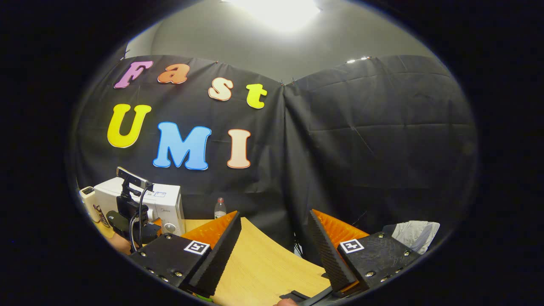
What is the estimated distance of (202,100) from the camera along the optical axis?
75.6cm

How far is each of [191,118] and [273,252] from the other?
92.3 centimetres

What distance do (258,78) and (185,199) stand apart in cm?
122.2

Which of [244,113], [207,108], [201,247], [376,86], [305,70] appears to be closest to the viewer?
[201,247]

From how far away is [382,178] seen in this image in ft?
1.749

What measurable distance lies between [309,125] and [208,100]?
0.726m

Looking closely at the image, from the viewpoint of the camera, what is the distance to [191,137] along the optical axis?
28.04 inches

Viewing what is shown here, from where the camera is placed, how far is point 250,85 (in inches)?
38.99

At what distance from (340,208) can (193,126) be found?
1.078 metres

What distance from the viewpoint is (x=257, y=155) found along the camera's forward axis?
0.969 m

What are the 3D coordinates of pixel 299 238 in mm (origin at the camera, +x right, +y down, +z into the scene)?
(191, 683, 812)

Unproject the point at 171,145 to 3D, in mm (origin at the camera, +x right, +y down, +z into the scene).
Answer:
(-596, -70, 630)

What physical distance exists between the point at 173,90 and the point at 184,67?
0.259 m

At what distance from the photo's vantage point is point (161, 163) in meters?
0.584

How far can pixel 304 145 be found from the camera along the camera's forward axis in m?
0.935

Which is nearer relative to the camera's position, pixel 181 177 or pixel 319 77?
pixel 181 177

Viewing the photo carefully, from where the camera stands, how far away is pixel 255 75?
1030 millimetres

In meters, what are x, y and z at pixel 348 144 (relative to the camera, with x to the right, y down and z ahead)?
(0.425, -0.074, 0.691)

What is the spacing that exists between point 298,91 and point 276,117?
323 millimetres

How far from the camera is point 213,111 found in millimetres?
803

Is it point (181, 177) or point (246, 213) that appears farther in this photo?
point (246, 213)

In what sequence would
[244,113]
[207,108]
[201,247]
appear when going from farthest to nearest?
[244,113], [207,108], [201,247]
